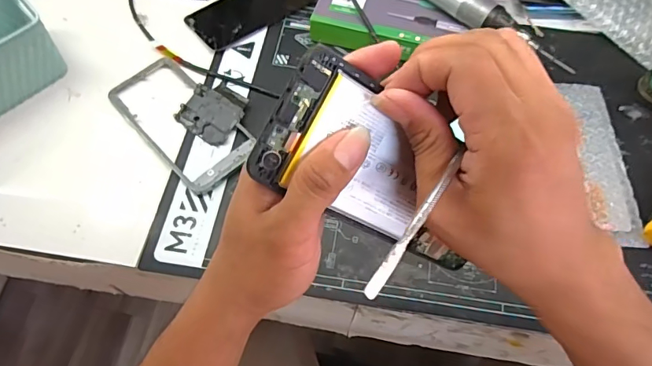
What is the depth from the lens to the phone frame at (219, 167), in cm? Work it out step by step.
Edges: (137, 72), (229, 175)
Real span across the line of sight ~ 13.5 cm
Apparent span = sqrt((229 - 137)**2 + (175 - 72)**2) = 138 px
Focal length ~ 460 px
Distance from the camera = focal length * real span / apparent span = 460 * 13.5 / 138 = 45.0 cm
